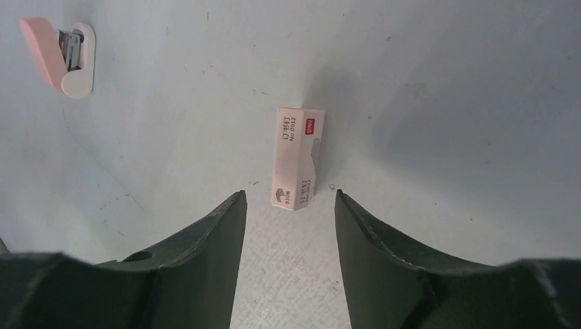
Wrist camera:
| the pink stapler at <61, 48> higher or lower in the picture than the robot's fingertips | Higher. |
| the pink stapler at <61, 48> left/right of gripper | Left. |
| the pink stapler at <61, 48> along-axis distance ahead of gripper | 164 mm. |
